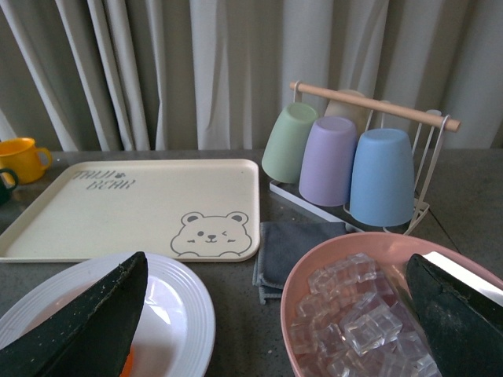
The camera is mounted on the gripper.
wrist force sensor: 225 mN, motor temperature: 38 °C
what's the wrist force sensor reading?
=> 225 mN
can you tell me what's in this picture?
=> a dark tabletop with a cream tray that has a bear face on it, a white plate, a pink bowl of clear cubes, a folded dark cloth, pastel cups hanging on a rack and a yellow mug at the left edge, all in front of grey curtains.
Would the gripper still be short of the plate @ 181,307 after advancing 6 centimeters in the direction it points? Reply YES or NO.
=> YES
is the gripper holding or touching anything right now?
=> nothing that i can see
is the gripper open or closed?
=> it's open, with the two fingers wide apart.
